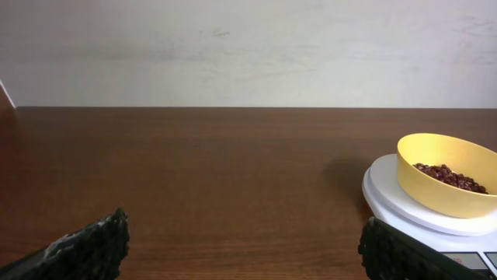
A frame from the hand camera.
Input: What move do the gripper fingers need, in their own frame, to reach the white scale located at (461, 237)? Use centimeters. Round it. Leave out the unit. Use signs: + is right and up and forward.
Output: (23, -14, 12)
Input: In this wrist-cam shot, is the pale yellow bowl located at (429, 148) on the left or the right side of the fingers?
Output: right
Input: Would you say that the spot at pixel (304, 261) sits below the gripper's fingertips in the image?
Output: yes
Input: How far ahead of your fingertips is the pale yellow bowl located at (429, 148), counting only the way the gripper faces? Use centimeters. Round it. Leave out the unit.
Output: 23
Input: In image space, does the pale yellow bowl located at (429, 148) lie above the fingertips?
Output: yes
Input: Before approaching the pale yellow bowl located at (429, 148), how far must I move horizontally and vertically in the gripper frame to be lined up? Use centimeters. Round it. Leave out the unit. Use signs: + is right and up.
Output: (24, -9)
